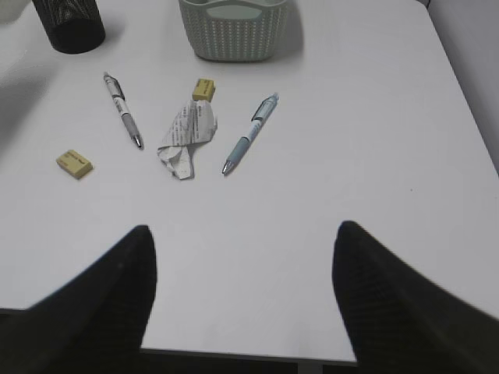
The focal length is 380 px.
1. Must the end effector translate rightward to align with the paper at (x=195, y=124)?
No
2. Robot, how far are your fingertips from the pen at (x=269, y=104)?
37.2 cm
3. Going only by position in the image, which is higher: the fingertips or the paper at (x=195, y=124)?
The paper at (x=195, y=124)
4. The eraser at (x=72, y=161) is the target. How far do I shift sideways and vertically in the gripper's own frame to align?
18.1 cm left and 8.6 cm down
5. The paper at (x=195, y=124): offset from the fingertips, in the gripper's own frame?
5.3 cm left, 5.5 cm down and 31.5 cm forward
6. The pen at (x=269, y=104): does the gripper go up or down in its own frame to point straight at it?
Down
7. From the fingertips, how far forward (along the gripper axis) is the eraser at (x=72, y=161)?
28.3 cm
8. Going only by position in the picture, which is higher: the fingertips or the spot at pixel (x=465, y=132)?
The spot at pixel (x=465, y=132)
